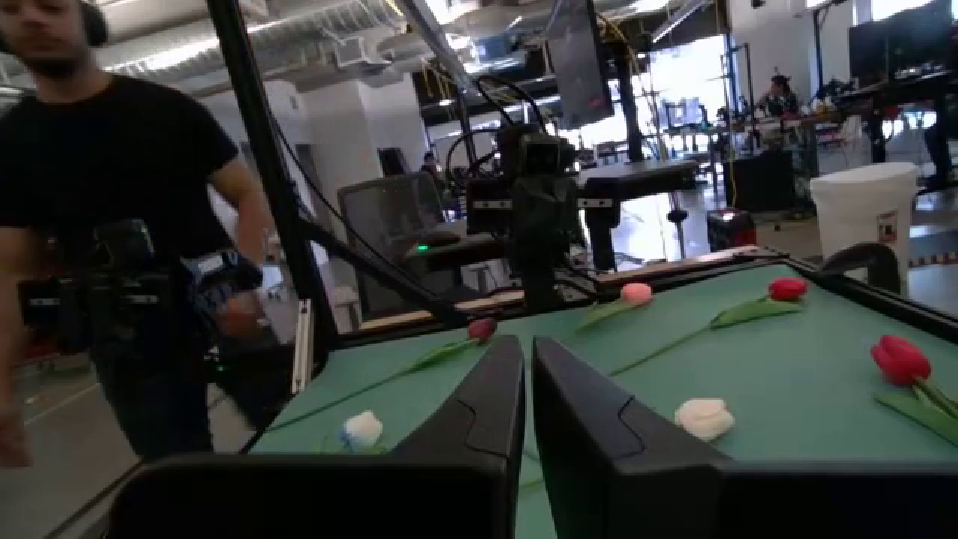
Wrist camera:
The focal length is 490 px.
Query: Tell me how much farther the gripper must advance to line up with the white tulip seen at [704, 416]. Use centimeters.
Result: That'd be 22.8 centimeters.
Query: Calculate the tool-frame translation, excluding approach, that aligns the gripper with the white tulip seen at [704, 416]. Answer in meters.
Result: The gripper should go 0.166 meters to the right and 0.189 meters down.
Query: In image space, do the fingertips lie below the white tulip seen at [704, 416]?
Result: No.
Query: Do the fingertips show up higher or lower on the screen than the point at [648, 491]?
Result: In the photo, the fingertips appear higher than the point at [648, 491].
